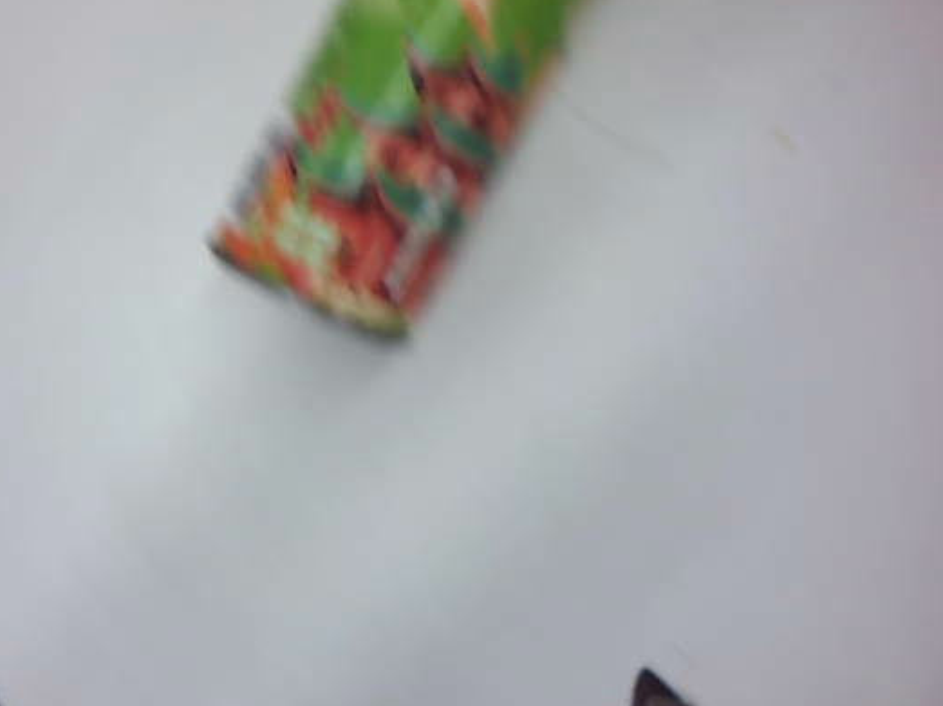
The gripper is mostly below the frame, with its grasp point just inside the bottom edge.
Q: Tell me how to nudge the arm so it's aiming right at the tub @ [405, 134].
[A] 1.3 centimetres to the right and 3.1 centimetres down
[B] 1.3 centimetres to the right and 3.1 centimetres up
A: B
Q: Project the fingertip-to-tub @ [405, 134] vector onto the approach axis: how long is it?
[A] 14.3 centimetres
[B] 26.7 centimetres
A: A
